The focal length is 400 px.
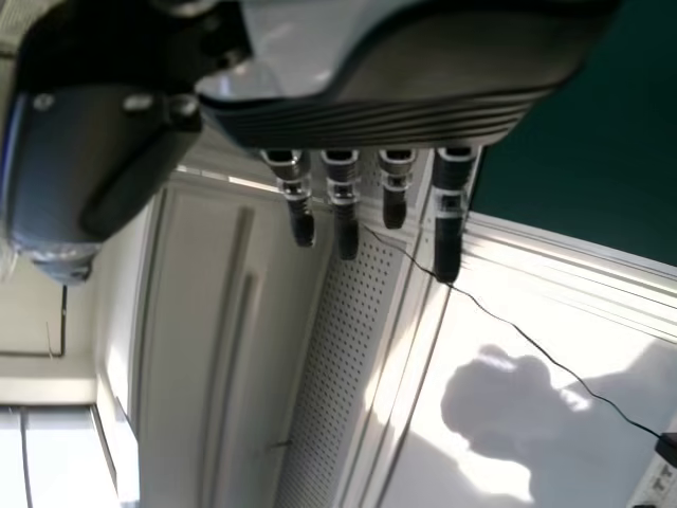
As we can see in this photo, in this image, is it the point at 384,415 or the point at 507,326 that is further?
the point at 384,415

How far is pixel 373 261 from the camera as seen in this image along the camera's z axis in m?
0.902

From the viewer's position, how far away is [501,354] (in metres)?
0.695

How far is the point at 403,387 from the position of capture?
82.8 cm

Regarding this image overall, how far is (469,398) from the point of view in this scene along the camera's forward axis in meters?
0.732

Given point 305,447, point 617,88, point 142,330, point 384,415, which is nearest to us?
point 617,88

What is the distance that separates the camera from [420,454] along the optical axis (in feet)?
2.615

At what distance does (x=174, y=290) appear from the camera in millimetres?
745

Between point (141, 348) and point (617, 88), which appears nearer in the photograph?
point (617, 88)

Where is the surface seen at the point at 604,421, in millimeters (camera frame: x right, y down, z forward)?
(396, 273, 547)

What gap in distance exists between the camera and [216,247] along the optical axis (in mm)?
787

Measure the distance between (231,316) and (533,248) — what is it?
2.100 feet

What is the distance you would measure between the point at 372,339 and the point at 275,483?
622mm

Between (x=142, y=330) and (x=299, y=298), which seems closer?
(x=142, y=330)

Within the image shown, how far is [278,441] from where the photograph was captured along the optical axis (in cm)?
105.9

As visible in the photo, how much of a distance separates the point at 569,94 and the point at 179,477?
1.205 m

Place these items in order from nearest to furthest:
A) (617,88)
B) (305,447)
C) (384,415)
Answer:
(617,88) < (384,415) < (305,447)

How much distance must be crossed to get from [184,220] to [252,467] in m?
0.726

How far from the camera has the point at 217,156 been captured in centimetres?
74.2

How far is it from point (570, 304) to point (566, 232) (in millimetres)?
122

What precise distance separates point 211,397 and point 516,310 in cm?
70.0

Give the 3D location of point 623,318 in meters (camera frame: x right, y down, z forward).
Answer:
(0.415, 0.101, 0.550)

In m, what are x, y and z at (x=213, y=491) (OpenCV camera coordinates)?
(-0.404, 0.648, 0.935)
